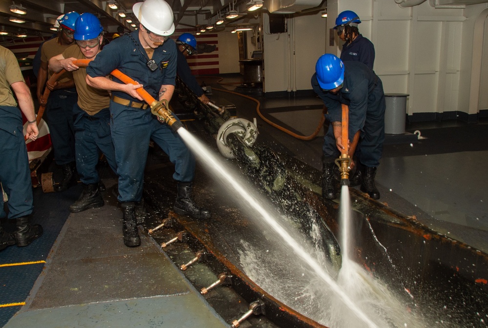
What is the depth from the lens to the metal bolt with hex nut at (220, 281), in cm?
232.4
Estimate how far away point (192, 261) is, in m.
2.604
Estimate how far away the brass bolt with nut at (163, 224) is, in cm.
315.8
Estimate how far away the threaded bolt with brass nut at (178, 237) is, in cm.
289.1
